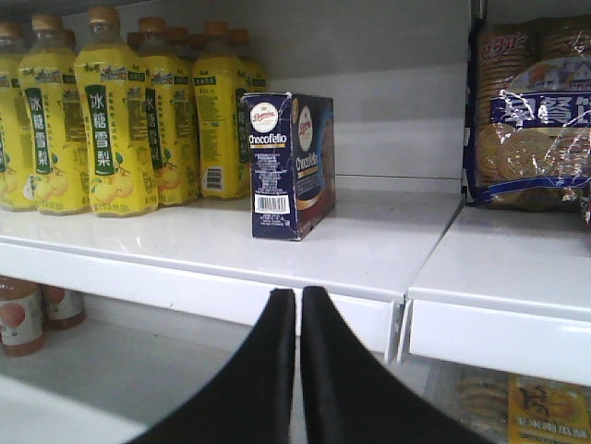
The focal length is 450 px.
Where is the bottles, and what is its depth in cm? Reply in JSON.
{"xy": [116, 129], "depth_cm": 46.7}
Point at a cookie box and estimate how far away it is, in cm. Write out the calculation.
Position in the image: (287, 163)
Edge pixels: (286, 92), (291, 239)
Size in pixels = √((291 − 286)² + (239 − 92)²) = 147 px
True size ≈ 11.8 cm
Depth = focal length × true size ÷ size in pixels = 450 × 11.8 ÷ 147 = 36.1 cm
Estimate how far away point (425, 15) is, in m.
0.543
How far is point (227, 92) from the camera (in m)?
0.546
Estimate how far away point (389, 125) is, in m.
0.590
